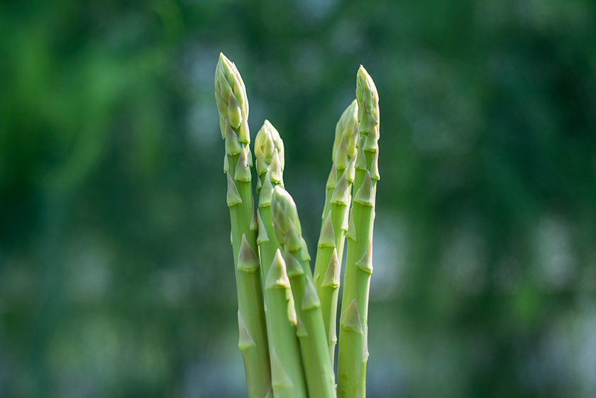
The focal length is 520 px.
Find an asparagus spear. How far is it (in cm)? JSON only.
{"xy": [335, 220], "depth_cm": 22.1}
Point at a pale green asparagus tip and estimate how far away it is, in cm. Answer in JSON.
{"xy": [231, 98], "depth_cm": 23.4}
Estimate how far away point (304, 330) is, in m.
0.187
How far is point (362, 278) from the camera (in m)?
0.208
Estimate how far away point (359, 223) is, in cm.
21.2
